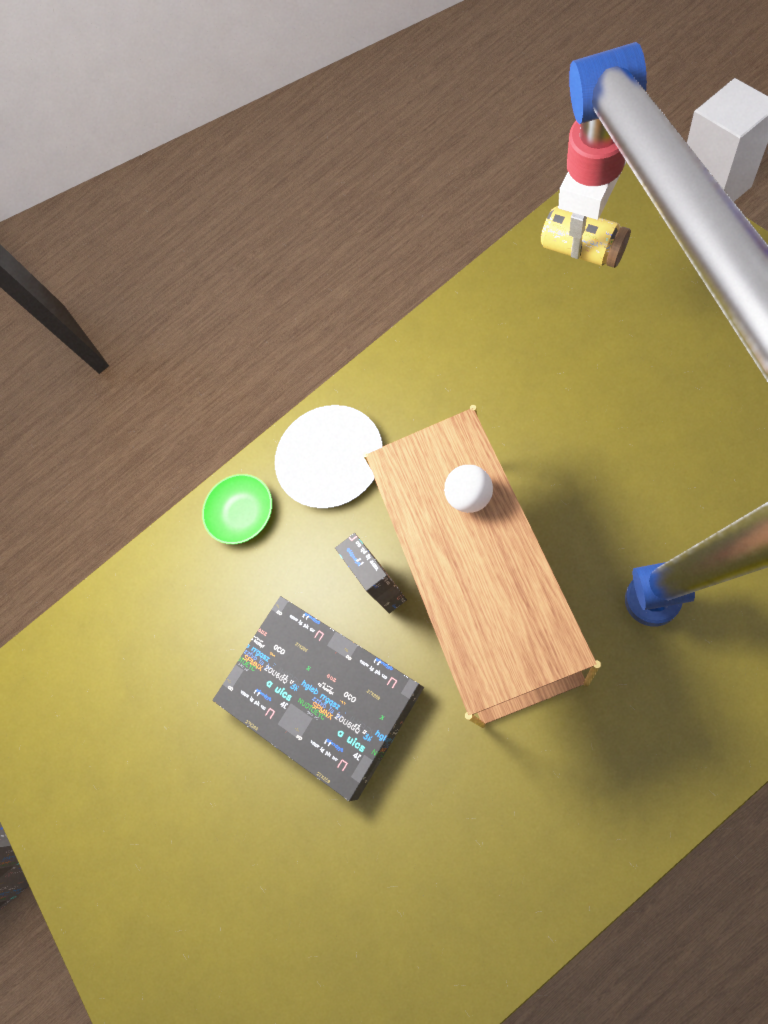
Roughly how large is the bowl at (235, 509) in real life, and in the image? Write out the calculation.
True span ≈ 13.7 cm
Edge pixels: (211, 535), (262, 483)
Apparent span = sqrt((262 - 211)^2 + (535 - 483)^2) = 73 px
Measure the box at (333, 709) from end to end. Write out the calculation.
True span ≈ 28.9 cm
Edge pixels: (244, 652), (389, 745)
Apparent span = sqrt((389 - 244)^2 + (745 - 652)^2) = 172 px
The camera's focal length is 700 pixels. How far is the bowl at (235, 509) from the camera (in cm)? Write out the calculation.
Distance from the camera = focal length * true span / apparent span = 700 * 13.7 / 73 = 131.4 cm
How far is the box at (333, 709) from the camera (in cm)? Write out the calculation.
Distance from the camera = focal length * true span / apparent span = 700 * 28.9 / 172 = 117.6 cm
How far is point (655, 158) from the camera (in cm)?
62.8
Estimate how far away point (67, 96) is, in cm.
271.6
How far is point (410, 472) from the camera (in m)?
1.033
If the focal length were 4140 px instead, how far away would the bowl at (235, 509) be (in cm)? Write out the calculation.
Distance from the camera = focal length * true span / apparent span = 4140 * 13.7 / 73 = 777.0 cm
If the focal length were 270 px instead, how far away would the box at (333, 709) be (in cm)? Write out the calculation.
Distance from the camera = focal length * true span / apparent span = 270 * 28.9 / 172 = 45.4 cm
